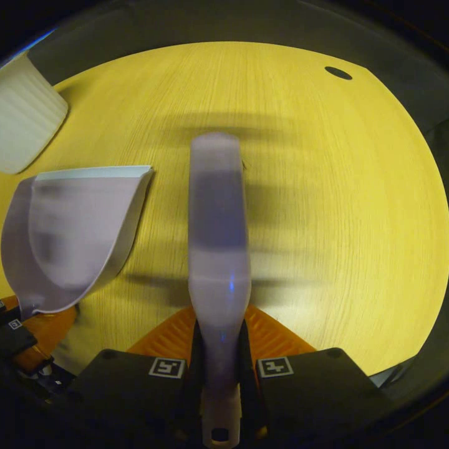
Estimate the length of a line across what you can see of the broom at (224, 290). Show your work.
Real span ~ 3.3 cm
Edges: (189, 291), (250, 290)
Span in pixels = sqrt((250 - 189)**2 + (291 - 290)**2) = 61 px
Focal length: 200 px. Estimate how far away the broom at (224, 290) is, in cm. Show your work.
Depth = focal length * real span / span in pixels = 200 * 3.3 / 61 = 10.8 cm
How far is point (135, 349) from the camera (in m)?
0.082
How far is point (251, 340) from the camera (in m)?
0.094
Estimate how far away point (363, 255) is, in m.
0.152
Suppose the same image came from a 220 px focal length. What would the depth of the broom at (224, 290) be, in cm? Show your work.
Depth = focal length * real span / span in pixels = 220 * 3.3 / 61 = 11.9 cm
